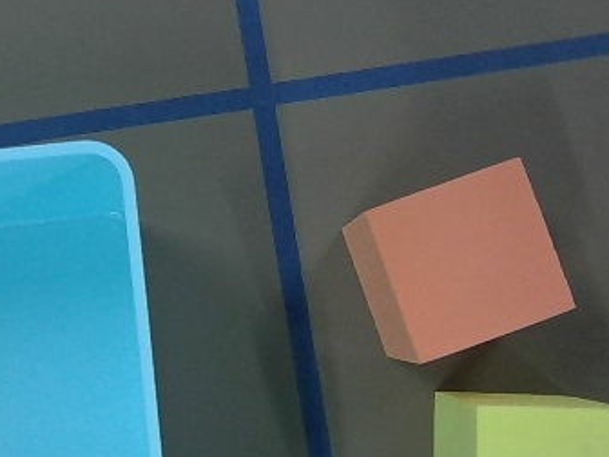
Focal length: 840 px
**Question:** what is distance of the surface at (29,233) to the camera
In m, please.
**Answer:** 0.358 metres

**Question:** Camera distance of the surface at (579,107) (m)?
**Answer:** 0.394 metres

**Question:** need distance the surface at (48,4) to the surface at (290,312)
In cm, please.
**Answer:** 17.5 centimetres

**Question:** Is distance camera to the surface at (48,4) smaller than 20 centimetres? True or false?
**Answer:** False

